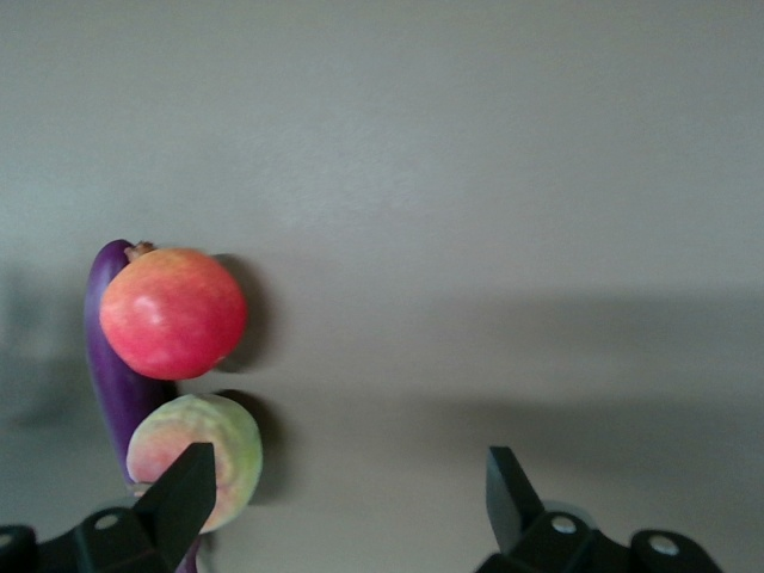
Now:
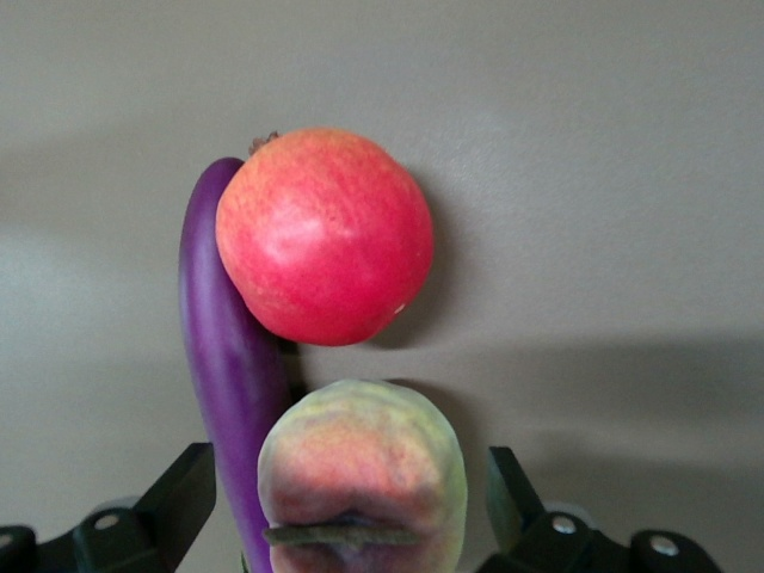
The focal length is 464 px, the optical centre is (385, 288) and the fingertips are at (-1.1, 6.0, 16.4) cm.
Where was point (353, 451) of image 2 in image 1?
[177, 443]
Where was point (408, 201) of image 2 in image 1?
[217, 303]
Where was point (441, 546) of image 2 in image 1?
[228, 493]
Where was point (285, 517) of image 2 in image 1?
[140, 478]
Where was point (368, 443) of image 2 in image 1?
[186, 439]
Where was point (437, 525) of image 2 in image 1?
[226, 483]
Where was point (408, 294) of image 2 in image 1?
[222, 353]
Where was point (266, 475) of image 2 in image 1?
[130, 454]
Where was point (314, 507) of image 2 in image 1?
[155, 473]
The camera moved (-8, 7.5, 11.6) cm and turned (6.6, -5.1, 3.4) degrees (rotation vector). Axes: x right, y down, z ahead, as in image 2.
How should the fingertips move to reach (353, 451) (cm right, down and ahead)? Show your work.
Match in image 1: (177, 443)
Lens distortion: small
Corrected for the turn = (177, 443) rotated by (-6.6, 5.1, -3.4) degrees = (227, 510)
Parallax in x = 227 - 353 = -126 px
Pixels from centre = 227 - 385 = -158 px
Depth = (focal length * move right - pixels from centre * move ahead) / parallax = (464 * (-8) - (-158) * 11.6) / (-126) = (-3712 - (-1832.8)) / (-126) = -1879.2 / (-126) = 14.9 cm
Right of the camera = (x - centre x) * depth / focal length = (353 - 385) * 14.9 / 464 = -1.0 cm
Down from the camera = (y - centre y) * depth / focal length = (451 - 288) * 14.9 / 464 = 5.2 cm
From the fingertips = (right, down, depth) - fingertips = (-1.0, 5.2, 14.9) - (-1.1, 6.0, 16.4) = (0.1, -0.8, -1.5) cm
Between the fingers? yes
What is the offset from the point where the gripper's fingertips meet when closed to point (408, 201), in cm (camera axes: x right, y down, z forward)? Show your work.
Match in image 1: (217, 303)
Lens distortion: small
Corrected for the turn = (217, 303) rotated by (-6.6, 5.1, -3.4) degrees = (263, 364)
Parallax in y = 364 - 201 = 163 px
Pixels from centre = 364 - 288 = 76 px
Depth = (focal length * move down - pixels from centre * move ahead) / parallax = (464 * 7.5 - 76 * 11.6) / 163 = (3480 - 881.6) / 163 = 2598.4 / 163 = 15.9 cm
Right of the camera = (x - centre x) * depth / focal length = (408 - 385) * 15.9 / 464 = 0.8 cm
Down from the camera = (y - centre y) * depth / focal length = (201 - 288) * 15.9 / 464 = -3.0 cm
From the fingertips = (right, down, depth) - fingertips = (0.8, -3.0, 15.9) - (-1.1, 6.0, 16.4) = (1.9, -9.0, -0.5) cm
Between the fingers? no
